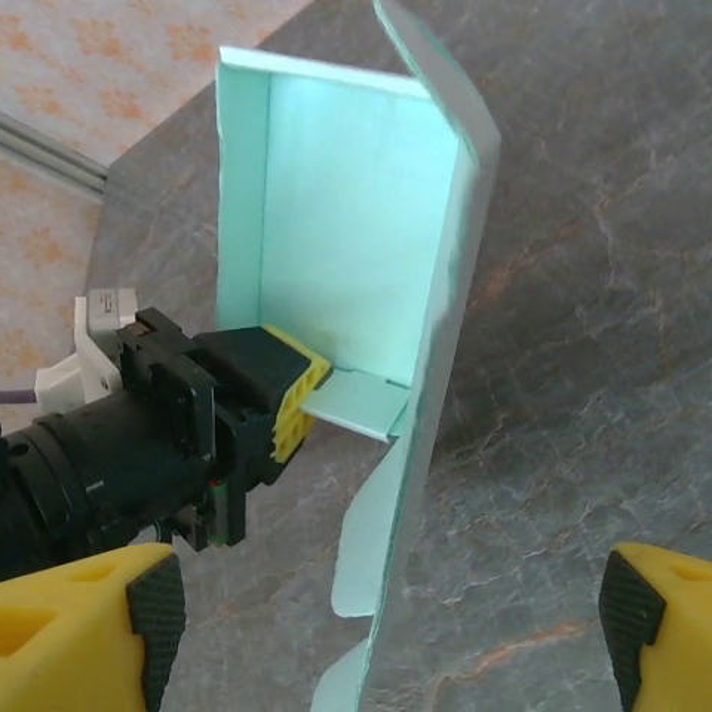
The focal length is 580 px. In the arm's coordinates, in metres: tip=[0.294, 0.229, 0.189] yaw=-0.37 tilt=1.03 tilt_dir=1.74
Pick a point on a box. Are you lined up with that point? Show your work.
Box: at (337, 223)
Where the gripper would land, going straight down: (693, 574)
Error right in the image ≈ -0.107 m
Error up in the image ≈ 0.156 m
Image right, in the arm's axes = (cos(yaw), sin(yaw)) = (cos(-0.37), sin(-0.37)) = (0.932, -0.362)
Image up, in the arm's axes = (-sin(yaw), cos(yaw)) = (0.362, 0.932)
Move = error right × image right + error up × image up = -0.107 × (0.932, -0.362) + 0.156 × (0.362, 0.932) = (-0.043, 0.184) m
New position = tip + move = (0.294, 0.229) + (-0.043, 0.184) = (0.251, 0.413) m
Length of the move = √((-0.043)² + 0.184²) = 0.189 m
Lined up (within 0.02 m)? 0.189 ≥ 0.02, so no
